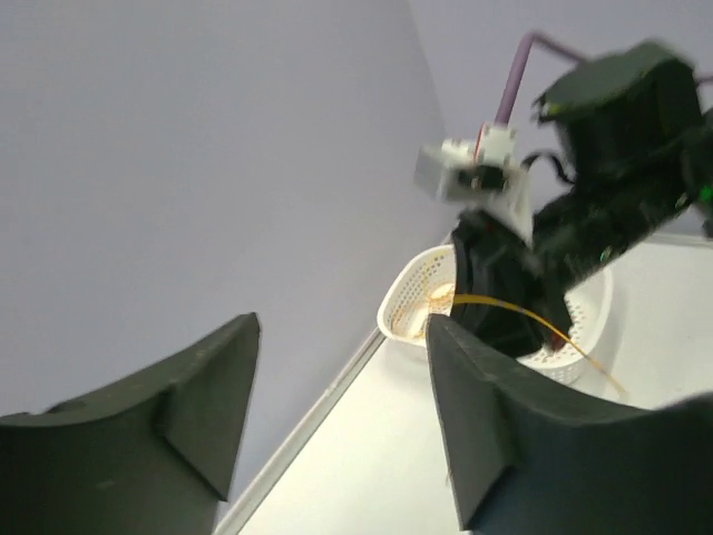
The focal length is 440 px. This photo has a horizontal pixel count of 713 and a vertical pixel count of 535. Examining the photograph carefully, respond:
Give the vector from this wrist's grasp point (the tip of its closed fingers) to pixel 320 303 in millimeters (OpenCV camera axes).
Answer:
(-63, 36, 615)

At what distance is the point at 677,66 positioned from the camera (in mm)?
240

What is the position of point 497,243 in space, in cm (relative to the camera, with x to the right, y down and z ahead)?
(8.8, -1.9, 27.9)

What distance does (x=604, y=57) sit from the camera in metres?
0.265

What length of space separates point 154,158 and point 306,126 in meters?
0.246

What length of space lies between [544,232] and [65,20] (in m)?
0.490

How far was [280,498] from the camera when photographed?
2.200 ft

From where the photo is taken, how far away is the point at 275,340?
707mm

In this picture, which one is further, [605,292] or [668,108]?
[605,292]

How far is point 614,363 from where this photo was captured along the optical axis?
0.626 meters

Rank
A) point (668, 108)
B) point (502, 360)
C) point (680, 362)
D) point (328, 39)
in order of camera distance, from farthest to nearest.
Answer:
1. point (328, 39)
2. point (680, 362)
3. point (668, 108)
4. point (502, 360)

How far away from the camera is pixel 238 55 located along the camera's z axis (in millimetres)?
572

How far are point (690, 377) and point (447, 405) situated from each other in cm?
62.1

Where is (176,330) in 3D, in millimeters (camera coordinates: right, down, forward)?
(-245, 76, 580)

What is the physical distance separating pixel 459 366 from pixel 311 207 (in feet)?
2.058

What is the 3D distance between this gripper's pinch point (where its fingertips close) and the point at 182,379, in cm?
6.8

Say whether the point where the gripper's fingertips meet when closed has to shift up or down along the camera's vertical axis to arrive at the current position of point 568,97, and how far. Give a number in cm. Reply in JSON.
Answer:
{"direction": "up", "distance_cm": 12.2}

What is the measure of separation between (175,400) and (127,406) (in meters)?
0.012

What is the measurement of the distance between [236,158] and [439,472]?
0.519 meters

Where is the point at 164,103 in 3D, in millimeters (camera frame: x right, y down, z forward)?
(-232, -203, 514)

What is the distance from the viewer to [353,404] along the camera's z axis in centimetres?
75.4

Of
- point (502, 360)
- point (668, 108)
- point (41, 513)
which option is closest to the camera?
point (41, 513)

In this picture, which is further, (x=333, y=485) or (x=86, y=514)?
(x=333, y=485)

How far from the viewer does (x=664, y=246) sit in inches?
29.53

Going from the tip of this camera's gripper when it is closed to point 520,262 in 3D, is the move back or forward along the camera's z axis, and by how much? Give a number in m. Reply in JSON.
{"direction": "forward", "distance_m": 0.130}

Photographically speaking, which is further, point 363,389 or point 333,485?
point 363,389

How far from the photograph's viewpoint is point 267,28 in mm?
595
